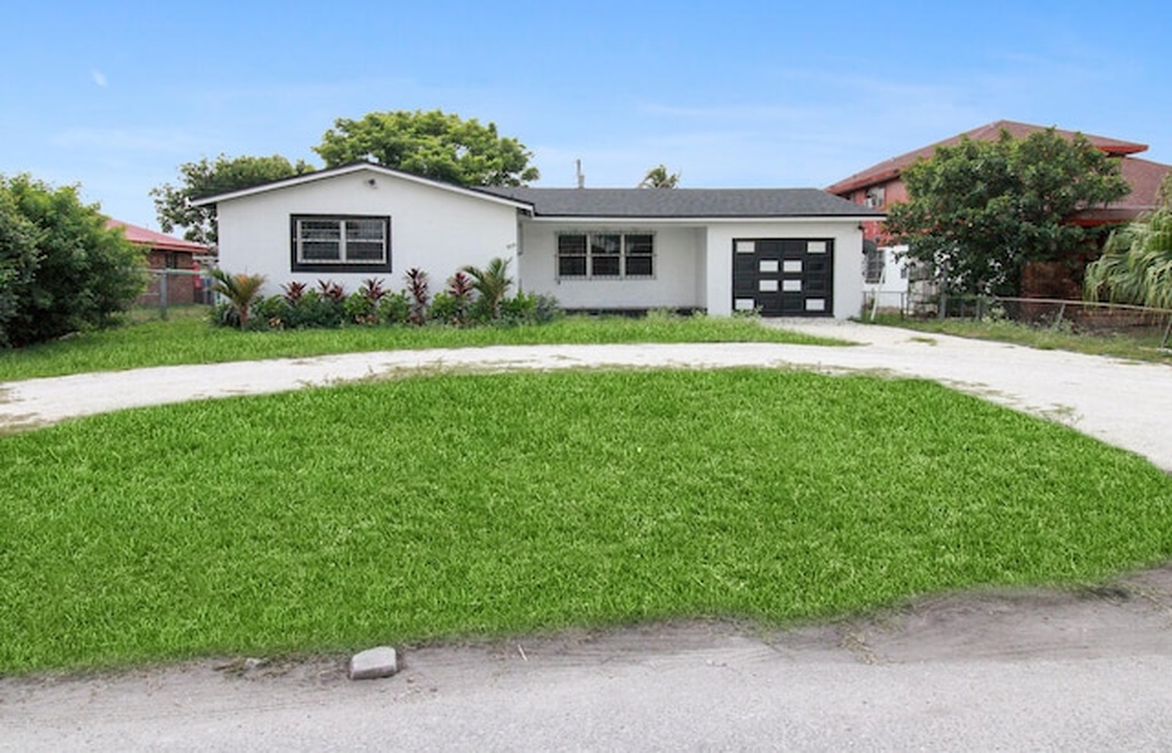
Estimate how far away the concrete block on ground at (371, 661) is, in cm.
382.8
